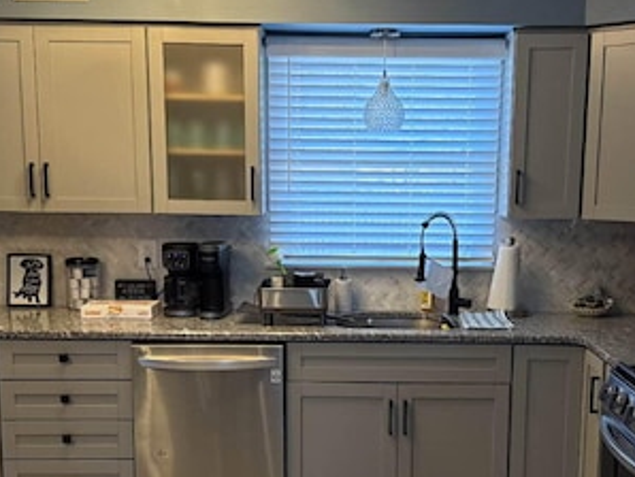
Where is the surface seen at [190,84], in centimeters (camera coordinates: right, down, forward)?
(-53, -65, 383)

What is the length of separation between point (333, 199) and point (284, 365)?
0.99 meters

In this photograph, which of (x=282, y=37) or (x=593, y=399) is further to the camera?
(x=282, y=37)

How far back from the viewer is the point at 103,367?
3602mm

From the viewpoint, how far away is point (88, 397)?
11.9 feet

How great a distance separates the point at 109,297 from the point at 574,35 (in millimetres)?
2380

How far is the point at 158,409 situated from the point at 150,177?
0.99 m

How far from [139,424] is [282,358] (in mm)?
654

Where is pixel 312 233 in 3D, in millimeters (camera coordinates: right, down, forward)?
(-23, -20, 4225)

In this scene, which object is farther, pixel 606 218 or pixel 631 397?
pixel 606 218

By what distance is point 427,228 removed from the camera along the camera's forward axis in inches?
165

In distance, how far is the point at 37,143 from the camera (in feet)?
12.6

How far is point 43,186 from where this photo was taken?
3.84 meters

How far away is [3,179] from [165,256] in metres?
0.75

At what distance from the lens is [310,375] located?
3561 millimetres

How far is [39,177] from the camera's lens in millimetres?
3829

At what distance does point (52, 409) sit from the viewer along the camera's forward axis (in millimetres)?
3627

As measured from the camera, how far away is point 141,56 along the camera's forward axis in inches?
150

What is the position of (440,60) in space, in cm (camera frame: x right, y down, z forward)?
(57, -81, 412)

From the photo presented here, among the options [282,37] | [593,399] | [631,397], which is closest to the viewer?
[631,397]

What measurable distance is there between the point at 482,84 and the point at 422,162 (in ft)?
1.48

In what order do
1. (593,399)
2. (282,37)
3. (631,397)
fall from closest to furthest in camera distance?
(631,397), (593,399), (282,37)

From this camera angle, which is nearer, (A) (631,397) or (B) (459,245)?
(A) (631,397)
